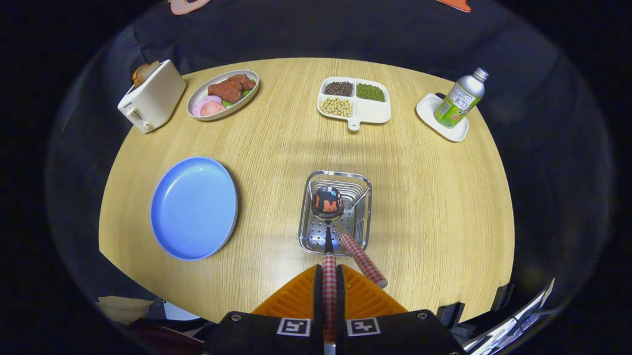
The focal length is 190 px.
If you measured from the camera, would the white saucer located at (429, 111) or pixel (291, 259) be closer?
pixel (291, 259)

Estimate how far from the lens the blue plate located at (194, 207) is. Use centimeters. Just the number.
29.3

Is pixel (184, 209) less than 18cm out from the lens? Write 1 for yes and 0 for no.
0

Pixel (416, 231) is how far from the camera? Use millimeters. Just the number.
266

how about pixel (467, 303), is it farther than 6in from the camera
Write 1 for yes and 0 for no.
1

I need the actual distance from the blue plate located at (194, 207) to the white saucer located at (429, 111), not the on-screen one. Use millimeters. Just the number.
521

